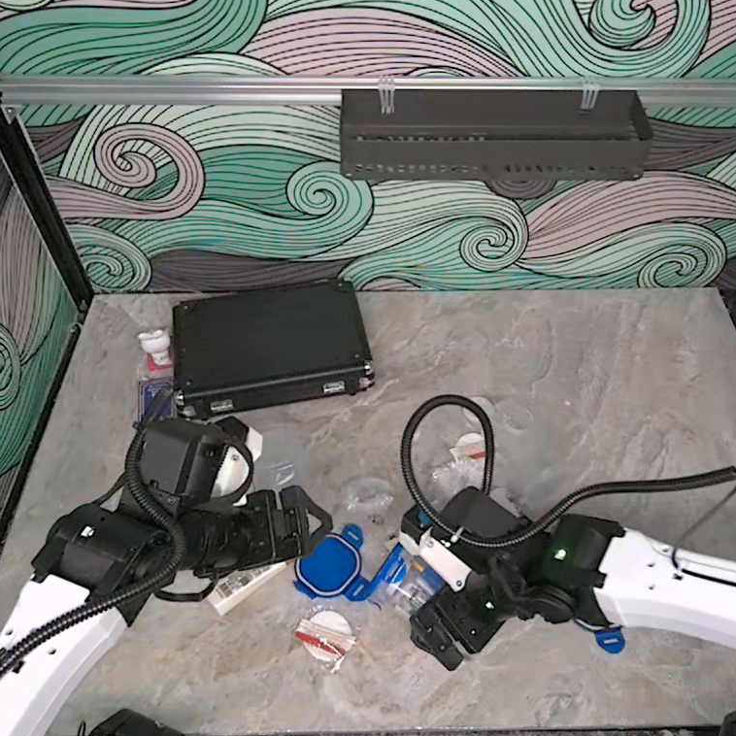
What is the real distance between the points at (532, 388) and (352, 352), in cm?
28.8
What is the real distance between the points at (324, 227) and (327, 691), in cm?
69.8
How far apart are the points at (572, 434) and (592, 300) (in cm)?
29.3
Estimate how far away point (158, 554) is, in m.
0.517
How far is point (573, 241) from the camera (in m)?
1.203
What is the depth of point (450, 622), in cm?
69.8
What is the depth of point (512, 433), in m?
1.052
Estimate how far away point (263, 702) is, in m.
0.813
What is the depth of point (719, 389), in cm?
111.0
